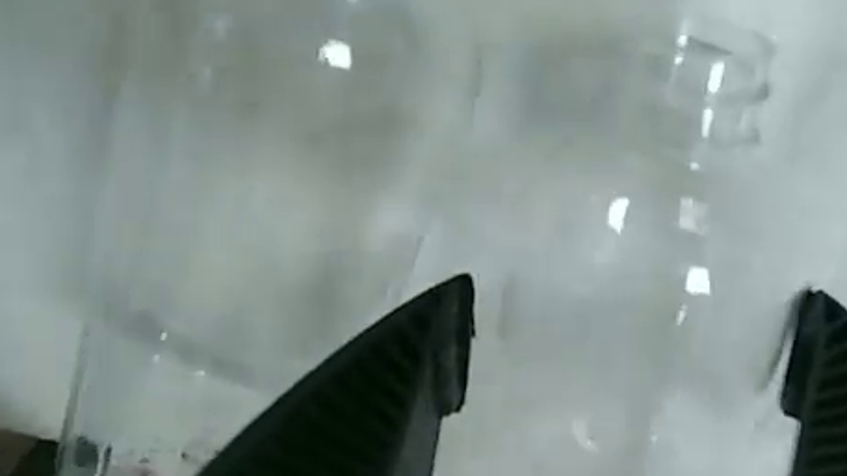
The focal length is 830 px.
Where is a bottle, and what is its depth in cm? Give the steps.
Position in the image: (277, 118)
Edge pixels: (116, 131), (418, 191)
Size in the image = √((418 − 116)² + (191 − 131)²) = 308 px
Actual size ≈ 5.2 cm
Distance from the camera = focal length × actual size / size in the image = 830 × 5.2 / 308 = 14.0 cm
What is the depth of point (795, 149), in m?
0.14
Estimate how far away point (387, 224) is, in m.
0.15
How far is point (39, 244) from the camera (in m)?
0.15
